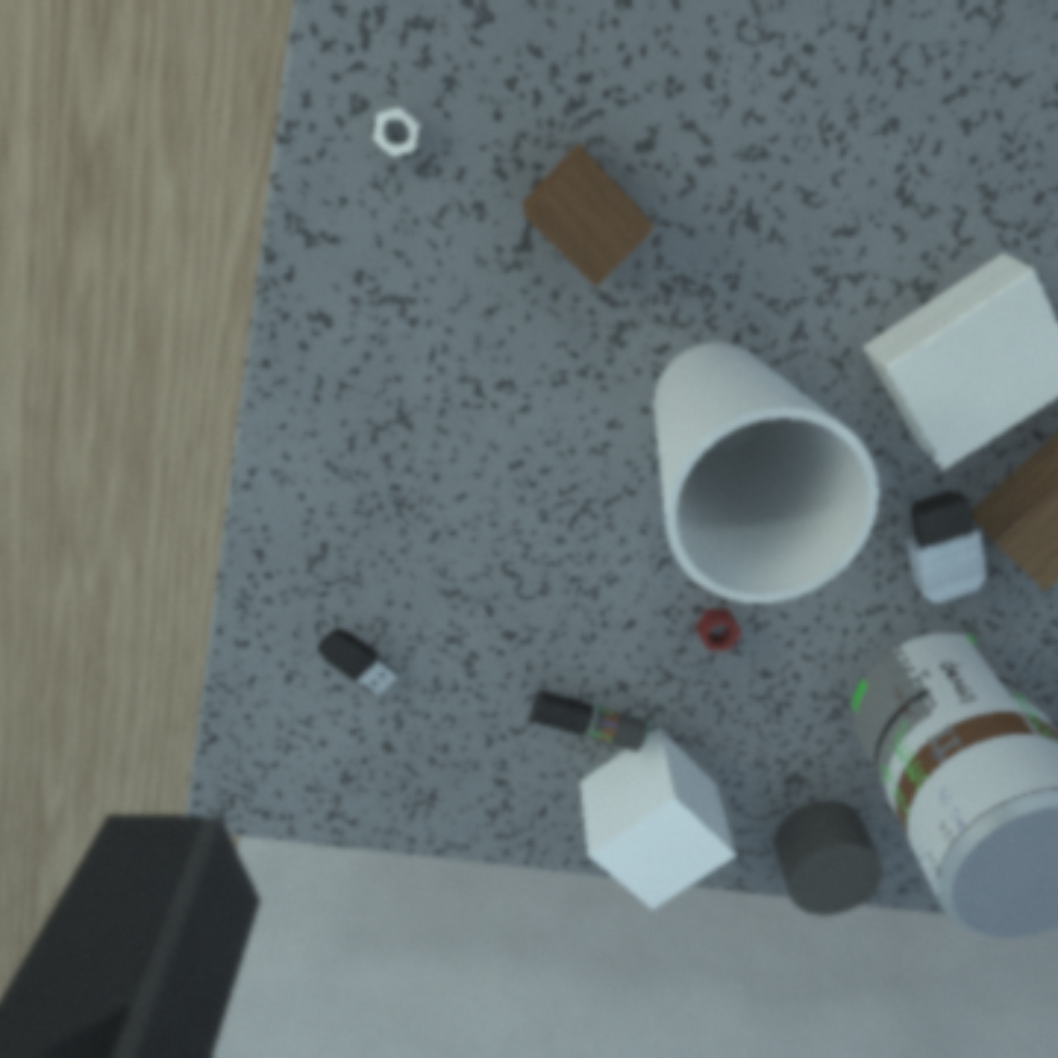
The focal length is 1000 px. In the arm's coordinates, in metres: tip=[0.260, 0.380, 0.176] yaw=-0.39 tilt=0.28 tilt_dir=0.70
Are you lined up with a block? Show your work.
Block: at (586, 216)
Where the gripper would land: (569, 272)
Offset right in the picture ≈ 0.003 m
Offset up in the picture ≈ 0.023 m
Picture right, in the arm's axes = (cos(yaw), sin(yaw)) = (cos(-0.39), sin(-0.39)) = (0.925, -0.380)
Picture up, in the arm's axes = (-sin(yaw), cos(yaw)) = (0.380, 0.925)
Move = offset right × picture right + offset up × picture up = 0.003 × (0.925, -0.380) + 0.023 × (0.380, 0.925) = (0.012, 0.020) m
New position = tip + move = (0.260, 0.380) + (0.012, 0.020) = (0.272, 0.400) m
Distance to move = √(0.012² + 0.020²) = 0.023 m
Lined up (within 0.02 m)? 0.023 ≥ 0.02, so no
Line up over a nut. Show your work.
Nut: at (383, 139)
Where the gripper would land: (569, 272)
Offset right in the picture ≈ -0.058 m
Offset up in the picture ≈ 0.044 m
Picture right, in the arm's axes = (cos(yaw), sin(yaw)) = (cos(-0.39), sin(-0.39)) = (0.925, -0.380)
Picture up, in the arm's axes = (-sin(yaw), cos(yaw)) = (0.380, 0.925)
Move = offset right × picture right + offset up × picture up = -0.058 × (0.925, -0.380) + 0.044 × (0.380, 0.925) = (-0.037, 0.063) m
New position = tip + move = (0.260, 0.380) + (-0.037, 0.063) = (0.223, 0.443) m
Distance to move = √((-0.037)² + 0.063²) = 0.073 m
Lined up already (within 0.02 m)? 0.073 ≥ 0.02, so no
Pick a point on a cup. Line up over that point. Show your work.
Cup: at (756, 480)
Where the gripper would land: (569, 272)
Offset right in the picture ≈ 0.064 m
Offset up in the picture ≈ -0.070 m
Picture right, in the arm's axes = (cos(yaw), sin(yaw)) = (cos(-0.39), sin(-0.39)) = (0.925, -0.380)
Picture up, in the arm's axes = (-sin(yaw), cos(yaw)) = (0.380, 0.925)
Move = offset right × picture right + offset up × picture up = 0.064 × (0.925, -0.380) + (-0.070) × (0.380, 0.925) = (0.033, -0.089) m
New position = tip + move = (0.260, 0.380) + (0.033, -0.089) = (0.293, 0.291) m
Distance to move = √(0.033² + (-0.089)²) = 0.095 m
Lined up already (within 0.02 m)? 0.095 ≥ 0.02, so no
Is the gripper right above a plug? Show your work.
Plug: at (357, 659)
Where the gripper would land: (569, 272)
Offset right in the picture ≈ -0.090 m
Offset up in the picture ≈ -0.153 m
Picture right, in the arm's axes = (cos(yaw), sin(yaw)) = (cos(-0.39), sin(-0.39)) = (0.925, -0.380)
Picture up, in the arm's axes = (-sin(yaw), cos(yaw)) = (0.380, 0.925)
Move = offset right × picture right + offset up × picture up = -0.090 × (0.925, -0.380) + (-0.153) × (0.380, 0.925) = (-0.141, -0.107) m
New position = tip + move = (0.260, 0.380) + (-0.141, -0.107) = (0.119, 0.273) m
Distance to move = √((-0.141)² + (-0.107)²) = 0.177 m
Lined up (within 0.02 m)? 0.177 ≥ 0.02, so no
